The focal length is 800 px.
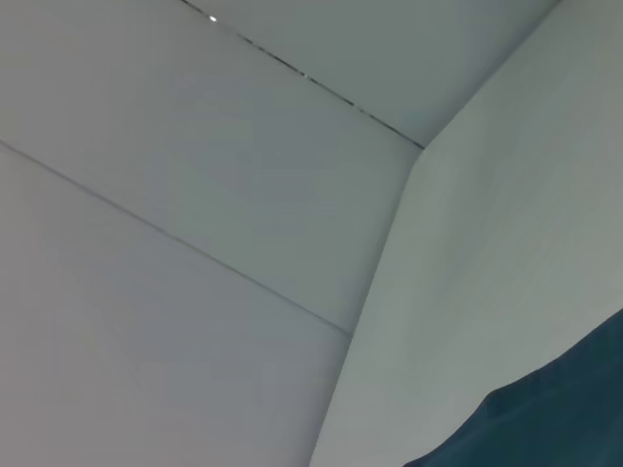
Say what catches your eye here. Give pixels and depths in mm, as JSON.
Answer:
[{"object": "pale panelled wall", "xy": [154, 162], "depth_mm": 1160}]

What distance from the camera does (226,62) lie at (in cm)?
127.0

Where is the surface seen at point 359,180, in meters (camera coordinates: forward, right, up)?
(1.286, 0.077, 0.085)

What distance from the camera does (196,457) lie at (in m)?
0.991

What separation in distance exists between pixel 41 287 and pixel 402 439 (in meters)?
0.502

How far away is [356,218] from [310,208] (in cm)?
7.9

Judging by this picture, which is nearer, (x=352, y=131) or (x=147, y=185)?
(x=147, y=185)

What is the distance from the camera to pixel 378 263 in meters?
1.220

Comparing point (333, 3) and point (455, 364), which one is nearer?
point (455, 364)

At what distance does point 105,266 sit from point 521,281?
0.575m

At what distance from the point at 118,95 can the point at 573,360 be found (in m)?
0.824

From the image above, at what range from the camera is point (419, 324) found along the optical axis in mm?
909

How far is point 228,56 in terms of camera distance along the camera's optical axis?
127.4 centimetres

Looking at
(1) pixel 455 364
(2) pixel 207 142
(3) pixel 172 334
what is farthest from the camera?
(2) pixel 207 142

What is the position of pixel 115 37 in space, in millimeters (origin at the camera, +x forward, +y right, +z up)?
(1213, -292, 293)

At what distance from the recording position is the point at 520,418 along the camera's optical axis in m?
0.593

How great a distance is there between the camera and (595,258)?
0.612 metres

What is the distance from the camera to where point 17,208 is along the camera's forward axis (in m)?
1.054
